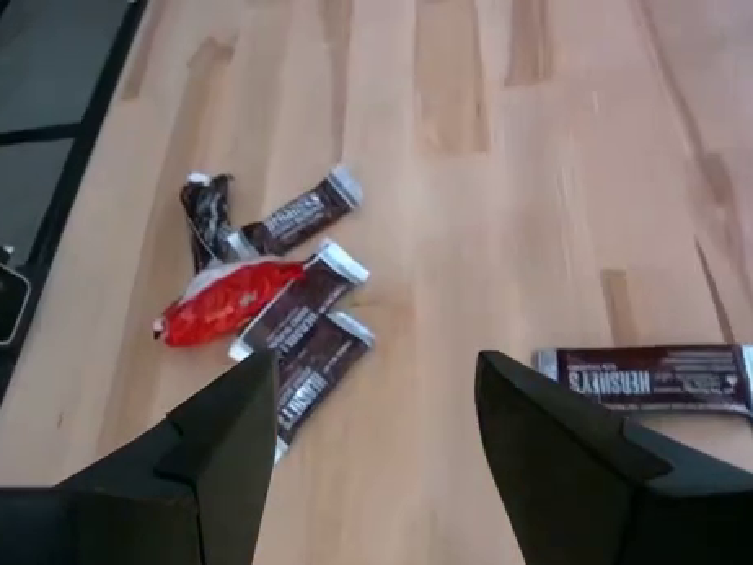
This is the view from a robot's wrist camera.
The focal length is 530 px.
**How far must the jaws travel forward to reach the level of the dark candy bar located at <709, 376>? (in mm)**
87 millimetres

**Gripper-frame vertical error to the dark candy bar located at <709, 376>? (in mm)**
down by 49 millimetres

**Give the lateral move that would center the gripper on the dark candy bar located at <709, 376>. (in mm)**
right by 136 millimetres

